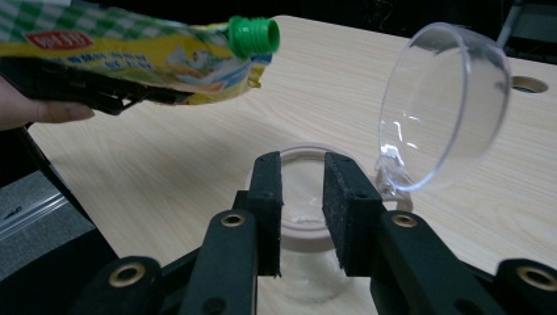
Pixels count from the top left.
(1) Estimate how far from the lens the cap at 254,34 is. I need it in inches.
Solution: 5.3 in
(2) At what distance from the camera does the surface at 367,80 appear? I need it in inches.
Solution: 17.7 in
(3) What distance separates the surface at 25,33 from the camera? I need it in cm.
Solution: 15.1 cm
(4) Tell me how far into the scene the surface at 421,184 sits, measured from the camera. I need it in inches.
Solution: 4.8 in
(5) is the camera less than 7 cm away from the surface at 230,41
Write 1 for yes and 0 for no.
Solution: 0
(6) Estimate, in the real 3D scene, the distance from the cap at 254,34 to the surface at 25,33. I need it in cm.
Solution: 12.5 cm
